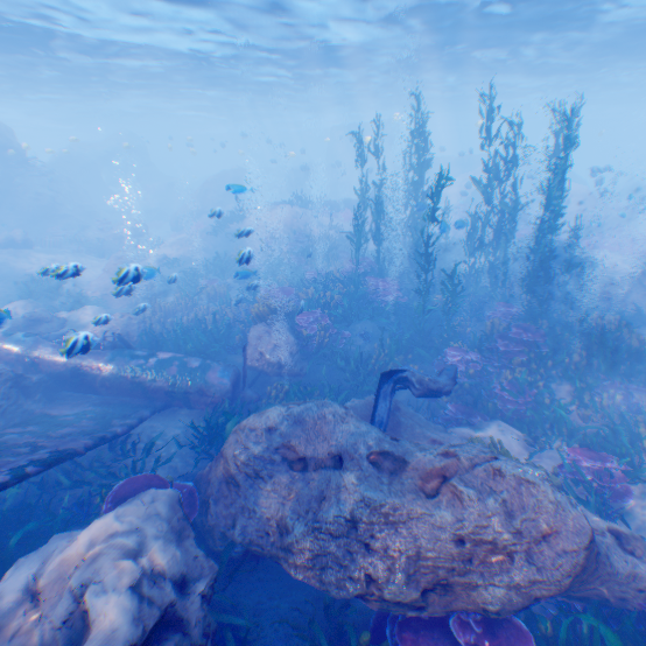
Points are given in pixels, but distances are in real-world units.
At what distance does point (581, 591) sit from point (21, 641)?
7.19m

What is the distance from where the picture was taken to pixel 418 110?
50.3 feet

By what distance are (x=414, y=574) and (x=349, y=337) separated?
8682 millimetres

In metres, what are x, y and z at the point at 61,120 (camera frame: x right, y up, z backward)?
(-36.77, 28.48, -51.31)

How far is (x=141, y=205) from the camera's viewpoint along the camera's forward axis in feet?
134

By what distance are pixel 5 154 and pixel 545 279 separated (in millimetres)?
33494

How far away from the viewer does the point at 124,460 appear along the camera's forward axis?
8426 mm

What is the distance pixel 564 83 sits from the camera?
34.7 metres

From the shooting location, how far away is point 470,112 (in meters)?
55.1

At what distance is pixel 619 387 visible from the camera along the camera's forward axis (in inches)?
395

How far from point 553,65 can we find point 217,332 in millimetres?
32739

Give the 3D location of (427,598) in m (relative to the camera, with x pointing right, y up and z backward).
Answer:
(1.39, -3.64, -5.12)

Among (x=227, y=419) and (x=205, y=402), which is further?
(x=205, y=402)

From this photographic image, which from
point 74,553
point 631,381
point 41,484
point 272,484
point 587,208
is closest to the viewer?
point 74,553

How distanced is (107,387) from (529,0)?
22.8 metres

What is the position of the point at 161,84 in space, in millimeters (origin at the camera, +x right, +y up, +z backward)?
(-13567, 20067, -30489)

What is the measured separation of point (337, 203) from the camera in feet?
97.6

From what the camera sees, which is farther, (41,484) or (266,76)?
(266,76)

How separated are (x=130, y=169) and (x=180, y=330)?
4029 centimetres

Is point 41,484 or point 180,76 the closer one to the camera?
point 41,484

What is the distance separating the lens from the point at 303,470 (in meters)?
6.43

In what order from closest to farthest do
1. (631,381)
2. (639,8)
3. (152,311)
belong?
(631,381), (152,311), (639,8)

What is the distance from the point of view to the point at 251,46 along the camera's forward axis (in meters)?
21.1
